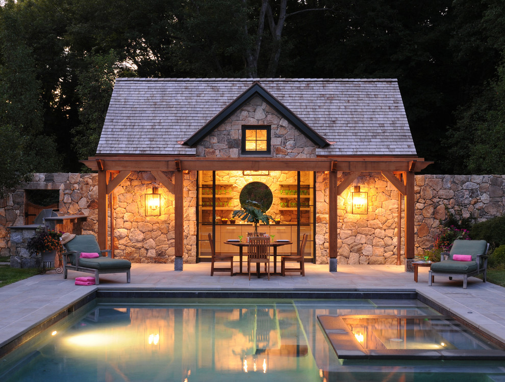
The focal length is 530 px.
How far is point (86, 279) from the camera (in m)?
10.422
